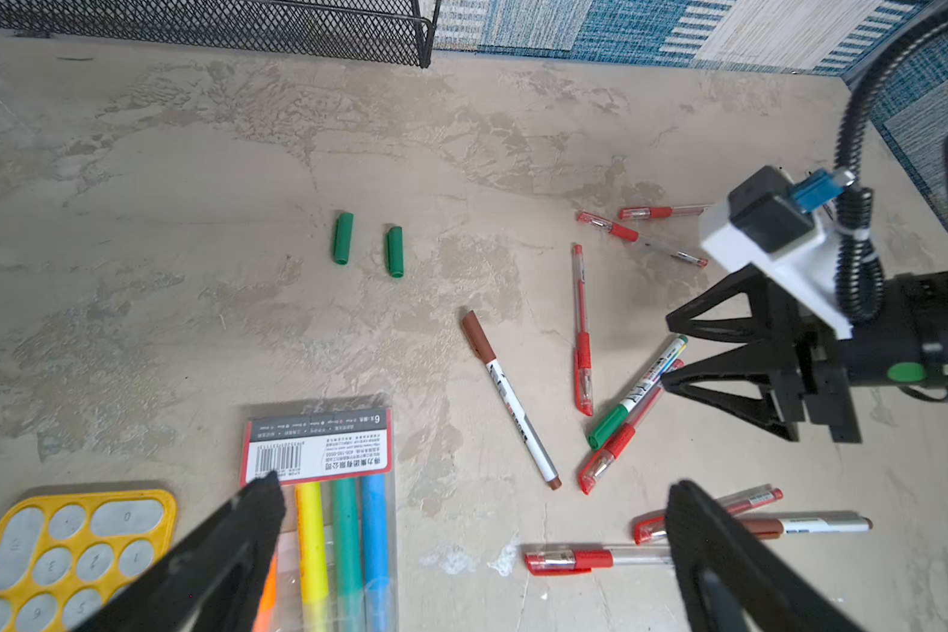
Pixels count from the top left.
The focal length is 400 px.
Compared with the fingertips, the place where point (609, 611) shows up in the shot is lower.
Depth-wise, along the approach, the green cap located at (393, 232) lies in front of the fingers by 264 mm.
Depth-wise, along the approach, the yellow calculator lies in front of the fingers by 72 mm.
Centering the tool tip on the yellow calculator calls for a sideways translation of 221 mm to the left.
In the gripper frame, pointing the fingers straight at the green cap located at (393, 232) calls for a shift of 71 mm to the left and 39 mm down.
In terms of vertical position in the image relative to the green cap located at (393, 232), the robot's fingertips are further down.
